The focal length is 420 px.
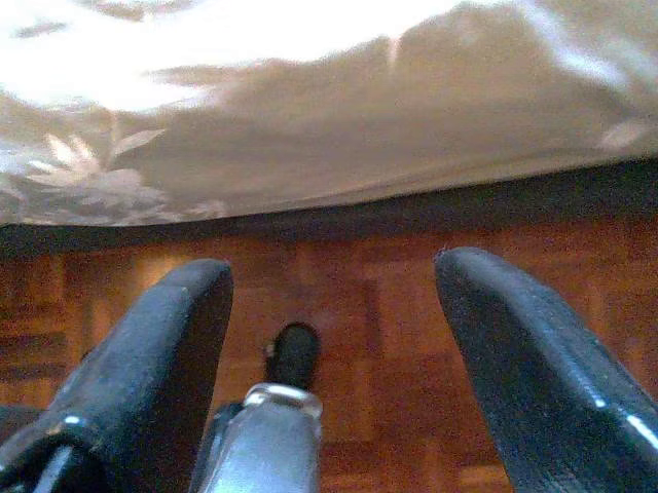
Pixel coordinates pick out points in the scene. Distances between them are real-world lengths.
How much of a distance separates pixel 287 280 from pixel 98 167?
39.2cm

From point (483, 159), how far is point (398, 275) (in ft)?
1.239

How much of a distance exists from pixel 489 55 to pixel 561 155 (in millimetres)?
110

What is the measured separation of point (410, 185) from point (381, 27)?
15.8 cm

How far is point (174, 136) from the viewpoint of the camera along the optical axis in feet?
1.052

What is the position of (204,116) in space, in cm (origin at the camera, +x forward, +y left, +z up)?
(29.9, 9.0, 9.3)

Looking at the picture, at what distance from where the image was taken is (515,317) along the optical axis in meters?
0.068

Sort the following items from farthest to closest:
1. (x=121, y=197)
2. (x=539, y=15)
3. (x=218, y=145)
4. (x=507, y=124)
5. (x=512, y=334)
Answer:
(x=121, y=197) → (x=218, y=145) → (x=507, y=124) → (x=539, y=15) → (x=512, y=334)

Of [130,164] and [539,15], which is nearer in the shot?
[539,15]

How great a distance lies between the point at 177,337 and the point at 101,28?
290mm

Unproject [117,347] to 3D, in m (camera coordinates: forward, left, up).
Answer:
(0.062, 0.031, -0.015)

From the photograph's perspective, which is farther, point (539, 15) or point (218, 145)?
point (218, 145)

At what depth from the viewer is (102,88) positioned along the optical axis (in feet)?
0.948

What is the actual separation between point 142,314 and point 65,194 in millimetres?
394

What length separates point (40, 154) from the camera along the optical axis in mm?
341

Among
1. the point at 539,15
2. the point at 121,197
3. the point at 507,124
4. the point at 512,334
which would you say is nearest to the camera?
the point at 512,334

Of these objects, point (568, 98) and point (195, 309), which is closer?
point (195, 309)

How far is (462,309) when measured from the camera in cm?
8.9

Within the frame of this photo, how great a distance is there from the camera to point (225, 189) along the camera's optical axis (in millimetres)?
388

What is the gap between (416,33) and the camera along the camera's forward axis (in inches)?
9.41

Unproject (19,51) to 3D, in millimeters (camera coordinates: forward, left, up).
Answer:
(287, 215, 135)

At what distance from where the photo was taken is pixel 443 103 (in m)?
0.268

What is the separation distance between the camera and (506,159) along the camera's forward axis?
31.8 cm
